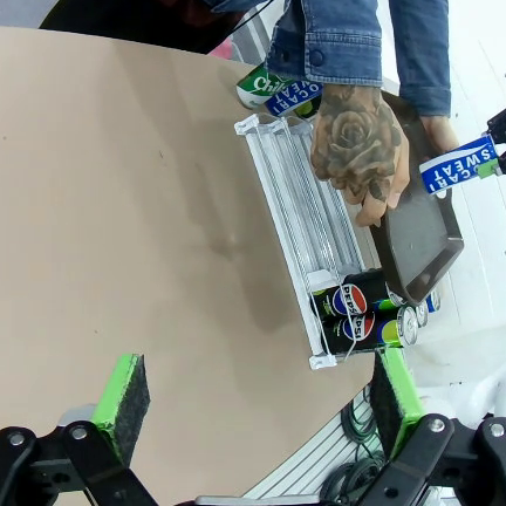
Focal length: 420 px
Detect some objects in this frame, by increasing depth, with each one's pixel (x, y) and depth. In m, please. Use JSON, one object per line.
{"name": "black soda can", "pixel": [371, 330], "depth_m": 0.525}
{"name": "black soda can", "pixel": [361, 293], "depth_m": 0.529}
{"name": "black soda can", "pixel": [423, 309], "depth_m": 0.564}
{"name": "green soda can", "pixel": [259, 86], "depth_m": 0.610}
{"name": "coiled black cable", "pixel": [337, 487], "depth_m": 0.748}

